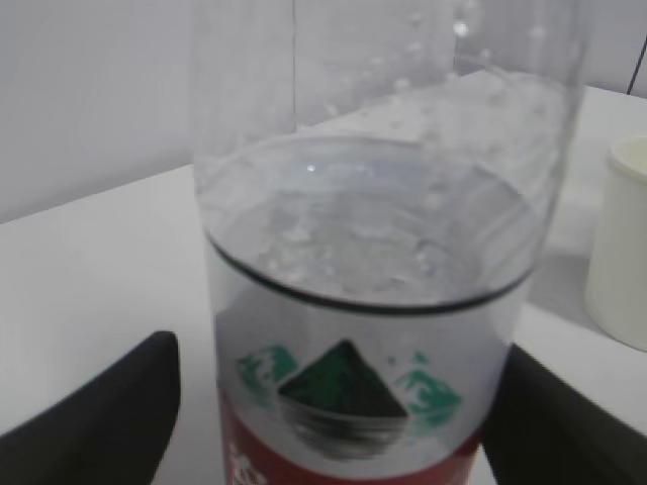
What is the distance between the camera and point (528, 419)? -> 9.4 centimetres
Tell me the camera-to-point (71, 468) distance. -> 7.1 centimetres
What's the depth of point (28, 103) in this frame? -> 29.9 centimetres
